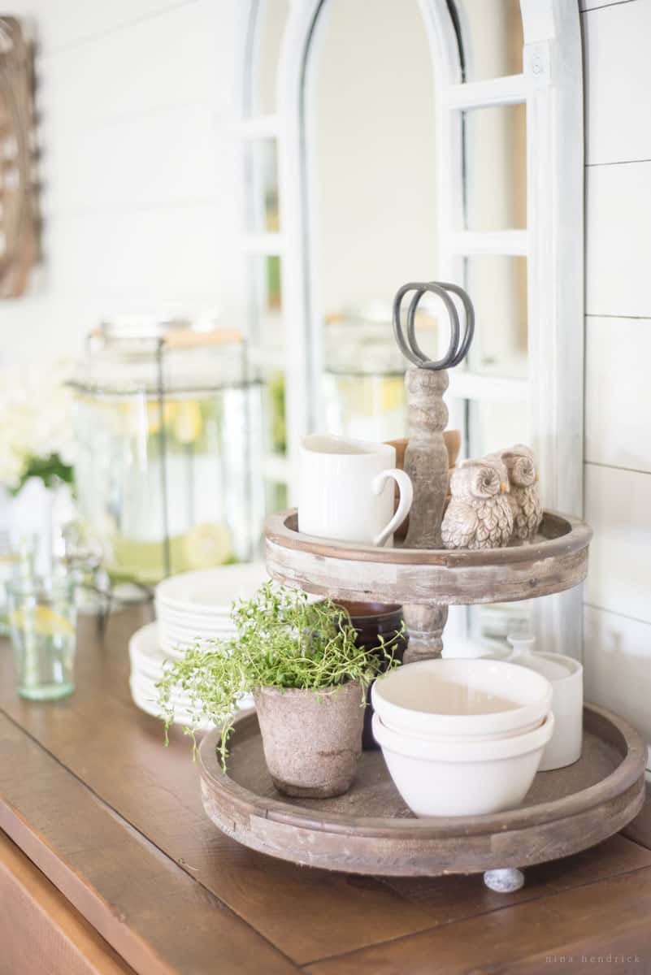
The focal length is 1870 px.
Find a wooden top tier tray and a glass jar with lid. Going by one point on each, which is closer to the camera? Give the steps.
Wooden top tier tray: pixel (429, 565), depth: about 157.8 cm
Glass jar with lid: pixel (167, 448), depth: about 241.2 cm
Comparison: 157.8 < 241.2
Answer: wooden top tier tray
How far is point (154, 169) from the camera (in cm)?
271.3
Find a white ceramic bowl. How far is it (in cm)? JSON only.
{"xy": [463, 770], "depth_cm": 154.8}
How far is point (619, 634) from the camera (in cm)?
183.5
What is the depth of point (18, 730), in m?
2.006
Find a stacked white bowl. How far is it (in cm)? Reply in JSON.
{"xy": [463, 733], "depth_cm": 153.4}
